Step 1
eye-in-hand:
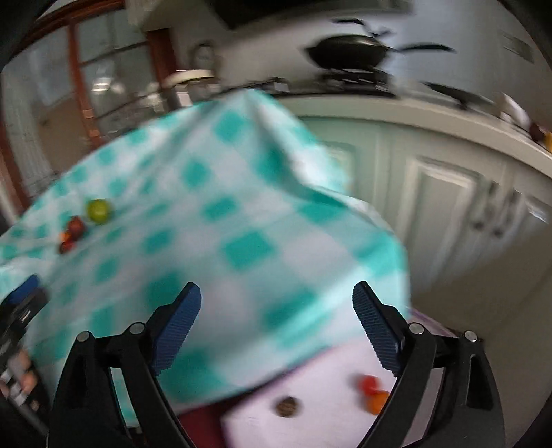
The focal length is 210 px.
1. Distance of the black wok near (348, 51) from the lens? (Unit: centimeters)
42.9 centimeters.
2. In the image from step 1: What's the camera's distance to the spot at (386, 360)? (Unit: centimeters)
6.6 centimeters.
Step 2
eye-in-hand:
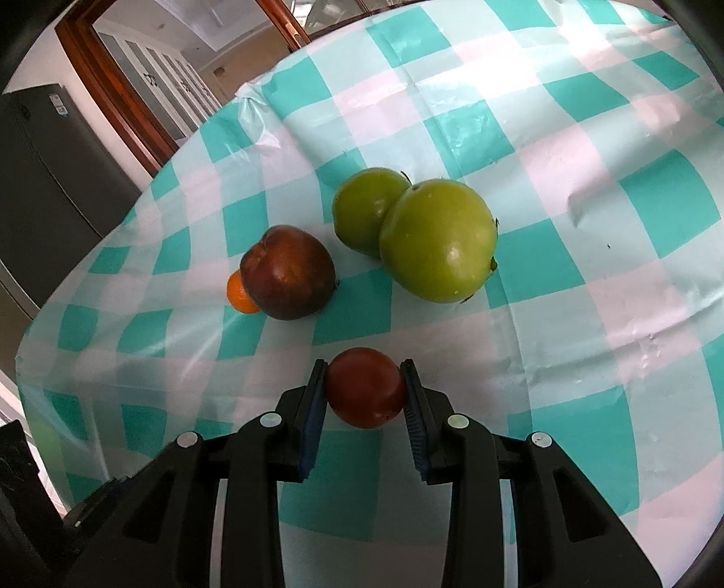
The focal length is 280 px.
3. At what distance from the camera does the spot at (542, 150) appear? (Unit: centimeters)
14.1 centimeters.
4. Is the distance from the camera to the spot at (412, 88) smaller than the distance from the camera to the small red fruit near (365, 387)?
No.
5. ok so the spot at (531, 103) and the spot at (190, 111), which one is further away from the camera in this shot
The spot at (190, 111).
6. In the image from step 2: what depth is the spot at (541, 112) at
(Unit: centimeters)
14.2 centimeters.
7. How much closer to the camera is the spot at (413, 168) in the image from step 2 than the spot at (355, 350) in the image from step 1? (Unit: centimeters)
8.9 centimeters.
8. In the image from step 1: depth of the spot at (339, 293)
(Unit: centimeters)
18.1 centimeters.
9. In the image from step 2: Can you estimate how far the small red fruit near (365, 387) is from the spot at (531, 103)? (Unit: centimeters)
22.8 centimeters.
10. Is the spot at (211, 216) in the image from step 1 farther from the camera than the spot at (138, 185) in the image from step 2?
No.
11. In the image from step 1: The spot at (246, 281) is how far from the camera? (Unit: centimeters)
20.8 centimeters.
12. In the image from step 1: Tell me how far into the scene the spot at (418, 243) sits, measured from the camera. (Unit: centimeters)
45.6 centimeters.
